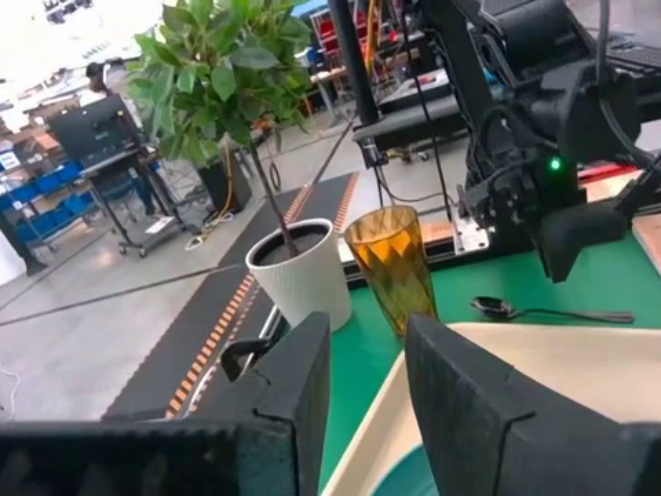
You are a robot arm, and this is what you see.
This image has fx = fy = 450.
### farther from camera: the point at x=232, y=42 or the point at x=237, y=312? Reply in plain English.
the point at x=237, y=312

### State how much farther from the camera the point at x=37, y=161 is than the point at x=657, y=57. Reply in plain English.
4.37 m.

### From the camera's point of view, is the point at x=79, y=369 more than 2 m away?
Yes.

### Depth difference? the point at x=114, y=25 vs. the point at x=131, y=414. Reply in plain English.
Around 3.32 m, I think.

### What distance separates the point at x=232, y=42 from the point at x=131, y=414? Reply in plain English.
2.45 m or so.

